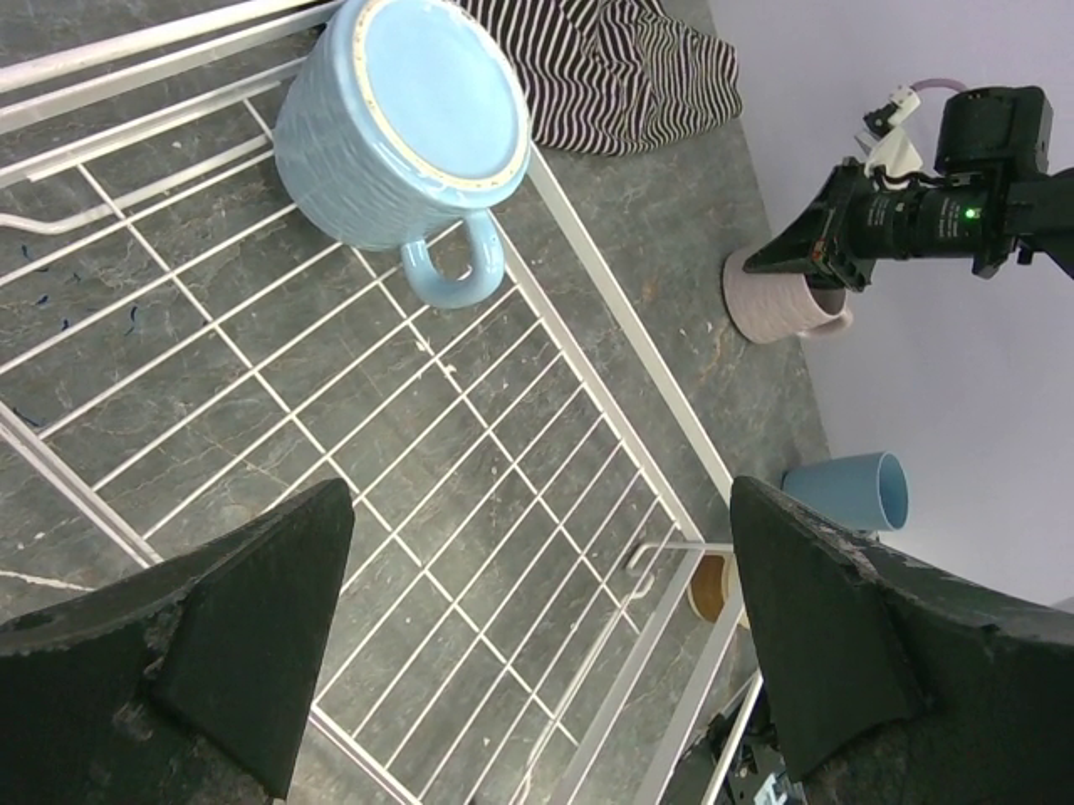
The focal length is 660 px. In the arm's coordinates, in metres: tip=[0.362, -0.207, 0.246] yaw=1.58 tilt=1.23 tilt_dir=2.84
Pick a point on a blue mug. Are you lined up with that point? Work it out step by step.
Blue mug: pixel (400, 135)
Spot straight below the gripper: (228, 526)
Error right in the image ≈ 0.013 m
Error up in the image ≈ 0.151 m
Image right, in the arm's axes = (cos(yaw), sin(yaw)) = (cos(1.58), sin(1.58)) = (-0.009, 1.000)
Image up, in the arm's axes = (-sin(yaw), cos(yaw)) = (-1.000, -0.009)
Move = error right × image right + error up × image up = 0.013 × (-0.009, 1.000) + 0.151 × (-1.000, -0.009) = (-0.151, 0.012) m
Target = tip + move = (0.362, -0.207) + (-0.151, 0.012) = (0.211, -0.195) m
Length of the move = √((-0.151)² + 0.012²) = 0.151 m
Lined up (within 0.02 m)? 0.151 ≥ 0.02, so no
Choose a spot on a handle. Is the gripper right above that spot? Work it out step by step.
Handle: pixel (442, 292)
Spot straight below the gripper: (228, 526)
Error right in the image ≈ 0.070 m
Error up in the image ≈ 0.115 m
Image right, in the arm's axes = (cos(yaw), sin(yaw)) = (cos(1.58), sin(1.58)) = (-0.009, 1.000)
Image up, in the arm's axes = (-sin(yaw), cos(yaw)) = (-1.000, -0.009)
Move = error right × image right + error up × image up = 0.070 × (-0.009, 1.000) + 0.115 × (-1.000, -0.009) = (-0.116, 0.069) m
Target = tip + move = (0.362, -0.207) + (-0.116, 0.069) = (0.246, -0.138) m
Length of the move = √((-0.116)² + 0.069²) = 0.135 m
Lined up (within 0.02 m)? 0.135 ≥ 0.02, so no
